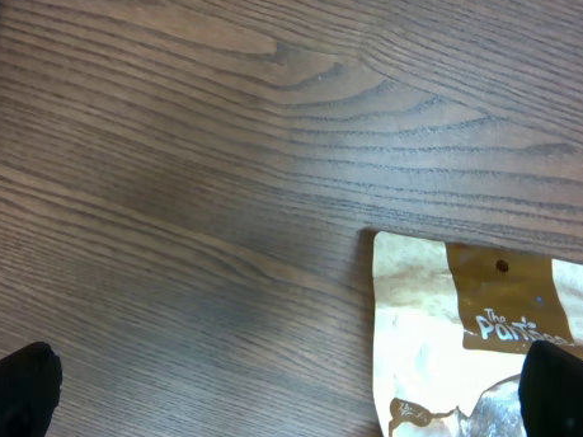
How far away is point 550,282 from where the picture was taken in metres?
0.255

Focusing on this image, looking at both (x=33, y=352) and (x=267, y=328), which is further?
(x=267, y=328)

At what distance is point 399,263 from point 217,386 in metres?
0.141

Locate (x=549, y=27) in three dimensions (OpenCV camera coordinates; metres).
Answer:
(0.151, -0.112, 0.245)

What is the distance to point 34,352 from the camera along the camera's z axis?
0.267ft

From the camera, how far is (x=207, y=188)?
0.826 feet

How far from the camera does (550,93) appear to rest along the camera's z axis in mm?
249

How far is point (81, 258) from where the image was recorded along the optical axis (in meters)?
0.255

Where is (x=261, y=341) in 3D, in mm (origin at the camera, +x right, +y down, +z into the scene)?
(-20, 78, 263)

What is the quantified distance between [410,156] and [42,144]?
22.5 cm

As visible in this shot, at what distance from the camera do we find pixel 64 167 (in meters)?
0.249

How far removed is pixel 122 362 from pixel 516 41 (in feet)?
1.028

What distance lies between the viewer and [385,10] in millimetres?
243

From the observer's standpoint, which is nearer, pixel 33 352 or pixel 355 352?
pixel 33 352

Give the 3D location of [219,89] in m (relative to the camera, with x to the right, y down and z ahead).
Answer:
(-0.043, -0.077, 0.246)

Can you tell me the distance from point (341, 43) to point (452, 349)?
7.54 inches

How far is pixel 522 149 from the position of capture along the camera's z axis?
25.3 cm

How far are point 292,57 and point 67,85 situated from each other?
13.6 cm

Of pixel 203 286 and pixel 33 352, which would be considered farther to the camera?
pixel 203 286

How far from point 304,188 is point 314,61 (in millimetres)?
75

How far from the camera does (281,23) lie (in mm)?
242
